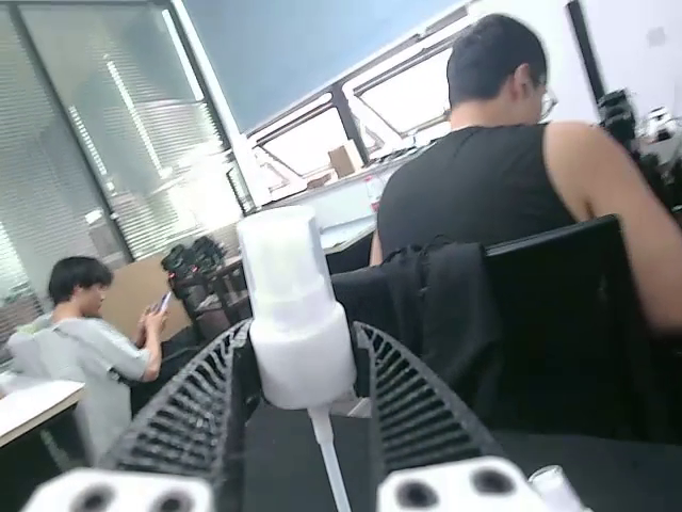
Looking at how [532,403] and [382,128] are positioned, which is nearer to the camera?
[532,403]

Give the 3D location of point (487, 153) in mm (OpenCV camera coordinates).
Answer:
(196, -146, 680)

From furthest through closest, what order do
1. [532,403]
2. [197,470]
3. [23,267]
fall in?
1. [23,267]
2. [532,403]
3. [197,470]

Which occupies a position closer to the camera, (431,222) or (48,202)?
(431,222)

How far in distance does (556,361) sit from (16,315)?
124.72 inches

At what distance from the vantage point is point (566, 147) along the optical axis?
23.73 inches

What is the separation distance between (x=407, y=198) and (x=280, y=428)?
1.288ft

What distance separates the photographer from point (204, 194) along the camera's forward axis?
12.052 ft

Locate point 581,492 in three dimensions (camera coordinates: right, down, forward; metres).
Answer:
(0.180, 0.183, 0.374)

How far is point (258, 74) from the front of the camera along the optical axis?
138.99 inches

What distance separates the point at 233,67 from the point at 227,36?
222 mm

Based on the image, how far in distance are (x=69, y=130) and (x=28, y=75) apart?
0.420 metres

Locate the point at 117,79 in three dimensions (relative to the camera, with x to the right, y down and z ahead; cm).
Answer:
(-165.9, -127.0, 346.3)

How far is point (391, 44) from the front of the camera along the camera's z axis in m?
2.836

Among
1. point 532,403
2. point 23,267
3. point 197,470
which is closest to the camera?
point 197,470

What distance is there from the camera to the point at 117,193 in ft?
10.900

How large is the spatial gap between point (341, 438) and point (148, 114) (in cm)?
356.4

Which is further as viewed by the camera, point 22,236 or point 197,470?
point 22,236

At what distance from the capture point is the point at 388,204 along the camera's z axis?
81.6 centimetres

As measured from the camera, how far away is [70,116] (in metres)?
3.232

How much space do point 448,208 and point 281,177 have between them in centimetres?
301.7

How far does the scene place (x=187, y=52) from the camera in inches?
148.67

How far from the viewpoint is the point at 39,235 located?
3003 mm
